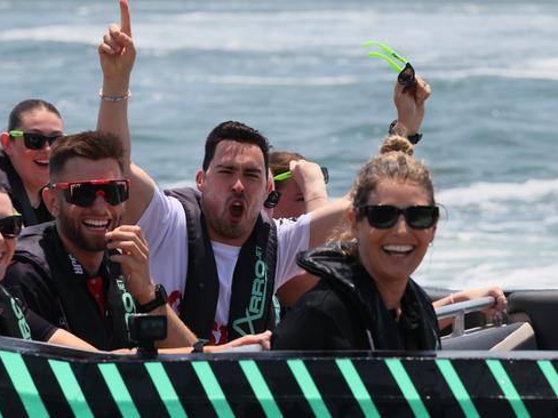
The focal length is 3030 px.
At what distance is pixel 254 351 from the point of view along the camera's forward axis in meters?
7.34

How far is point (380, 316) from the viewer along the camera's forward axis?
7.47 metres

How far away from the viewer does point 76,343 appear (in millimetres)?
7925

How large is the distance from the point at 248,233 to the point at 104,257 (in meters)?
1.03

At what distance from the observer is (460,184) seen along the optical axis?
3024 centimetres

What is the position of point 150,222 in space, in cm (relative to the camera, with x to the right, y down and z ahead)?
(-41, 4, 958)

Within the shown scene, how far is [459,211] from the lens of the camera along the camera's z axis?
27.5 meters

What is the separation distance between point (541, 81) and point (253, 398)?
1551 inches

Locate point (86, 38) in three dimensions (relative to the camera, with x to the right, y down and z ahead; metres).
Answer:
(-3.86, -3.43, 60.65)

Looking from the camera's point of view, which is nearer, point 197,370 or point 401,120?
point 197,370

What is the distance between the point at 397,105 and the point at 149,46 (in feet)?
162

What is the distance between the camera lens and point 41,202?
1188cm

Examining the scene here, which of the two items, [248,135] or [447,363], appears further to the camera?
[248,135]

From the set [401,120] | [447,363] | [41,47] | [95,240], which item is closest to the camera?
[447,363]

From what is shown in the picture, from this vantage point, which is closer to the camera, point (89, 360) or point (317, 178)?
point (89, 360)

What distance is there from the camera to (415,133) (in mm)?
10227

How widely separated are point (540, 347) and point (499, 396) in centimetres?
315

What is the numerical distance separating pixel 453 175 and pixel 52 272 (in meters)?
22.7

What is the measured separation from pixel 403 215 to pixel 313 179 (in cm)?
348

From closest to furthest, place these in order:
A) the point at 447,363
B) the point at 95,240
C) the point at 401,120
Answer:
the point at 447,363, the point at 95,240, the point at 401,120

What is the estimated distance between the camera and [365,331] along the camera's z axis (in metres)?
7.43

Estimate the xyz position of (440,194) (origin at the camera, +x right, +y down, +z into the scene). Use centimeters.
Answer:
(154, -14, 2889)

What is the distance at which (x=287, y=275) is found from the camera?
1022 centimetres
